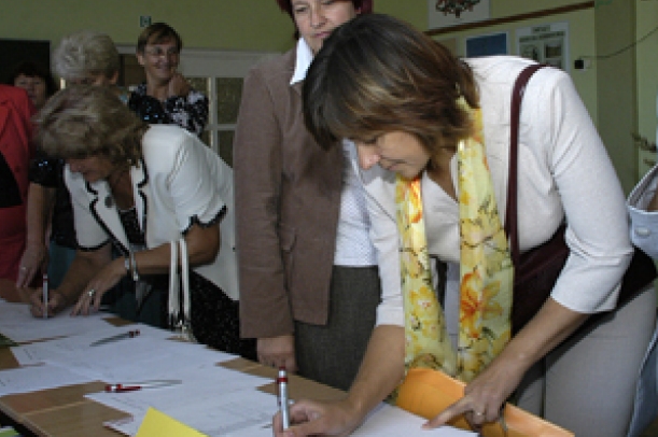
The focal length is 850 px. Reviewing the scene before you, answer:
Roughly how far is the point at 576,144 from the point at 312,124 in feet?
1.45

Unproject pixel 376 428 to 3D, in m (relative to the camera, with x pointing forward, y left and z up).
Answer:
(1.40, -0.08, -0.34)

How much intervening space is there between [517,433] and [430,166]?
1.60 ft

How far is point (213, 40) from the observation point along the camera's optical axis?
7784mm

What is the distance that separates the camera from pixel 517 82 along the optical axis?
56.0 inches

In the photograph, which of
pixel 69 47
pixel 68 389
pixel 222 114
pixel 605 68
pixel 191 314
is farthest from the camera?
pixel 222 114

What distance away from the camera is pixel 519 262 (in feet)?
4.94

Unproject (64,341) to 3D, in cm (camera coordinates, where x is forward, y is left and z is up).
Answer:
(233, 69, -32)

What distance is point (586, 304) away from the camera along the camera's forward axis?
1.40m

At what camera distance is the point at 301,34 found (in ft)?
6.76

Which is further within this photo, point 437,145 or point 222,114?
point 222,114

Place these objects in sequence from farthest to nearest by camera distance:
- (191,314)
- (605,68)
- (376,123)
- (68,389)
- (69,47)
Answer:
1. (605,68)
2. (69,47)
3. (191,314)
4. (68,389)
5. (376,123)

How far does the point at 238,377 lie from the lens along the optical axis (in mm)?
1819

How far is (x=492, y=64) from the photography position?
4.84ft

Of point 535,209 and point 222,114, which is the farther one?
point 222,114

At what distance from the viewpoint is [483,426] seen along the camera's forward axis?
4.53ft

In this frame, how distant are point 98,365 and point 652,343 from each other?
1.25 metres

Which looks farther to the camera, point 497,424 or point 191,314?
point 191,314

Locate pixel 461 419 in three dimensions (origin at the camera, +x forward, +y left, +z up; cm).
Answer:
(142, -22, -34)

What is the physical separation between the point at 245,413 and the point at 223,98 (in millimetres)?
6653

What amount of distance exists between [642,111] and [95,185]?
15.5 ft

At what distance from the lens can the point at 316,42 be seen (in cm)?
200

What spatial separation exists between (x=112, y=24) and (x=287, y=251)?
5.59 meters
